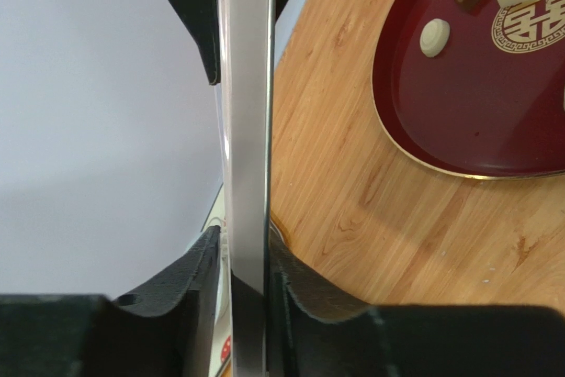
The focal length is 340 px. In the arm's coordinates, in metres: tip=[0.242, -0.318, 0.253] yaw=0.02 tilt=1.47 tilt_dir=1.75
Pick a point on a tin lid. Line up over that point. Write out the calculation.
Tin lid: at (249, 142)
Going straight down, the gripper lands at: (500, 298)
Error right in the image ≈ 0.062 m (measured in the arm's xy plane; from this camera angle, the point appears left of the landing spot)
Error up in the image ≈ -0.004 m
Image right, in the arm's axes = (cos(yaw), sin(yaw)) = (cos(0.02), sin(0.02)) = (1.000, 0.020)
Image up, in the arm's axes = (-sin(yaw), cos(yaw)) = (-0.020, 1.000)
Move = error right × image right + error up × image up = 0.062 × (1.000, 0.020) + (-0.004) × (-0.020, 1.000) = (0.062, -0.003) m
Target = tip + move = (0.242, -0.318) + (0.062, -0.003) = (0.304, -0.321) m
Distance to move = √(0.062² + (-0.003)²) = 0.062 m
Already lined up (within 0.02 m)? 0.062 ≥ 0.02, so no
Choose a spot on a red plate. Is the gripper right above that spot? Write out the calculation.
Red plate: at (453, 134)
Going straight down, the gripper lands at: (500, 298)
Error right in the image ≈ 0.012 m (measured in the arm's xy plane; from this camera angle, the point appears left of the landing spot)
Error up in the image ≈ 0.149 m
Image right, in the arm's axes = (cos(yaw), sin(yaw)) = (cos(0.02), sin(0.02)) = (1.000, 0.020)
Image up, in the arm's axes = (-sin(yaw), cos(yaw)) = (-0.020, 1.000)
Move = error right × image right + error up × image up = 0.012 × (1.000, 0.020) + 0.149 × (-0.020, 1.000) = (0.009, 0.149) m
Target = tip + move = (0.242, -0.318) + (0.009, 0.149) = (0.251, -0.169) m
Distance to move = √(0.009² + 0.149²) = 0.149 m
Lined up (within 0.02 m)? 0.149 ≥ 0.02, so no
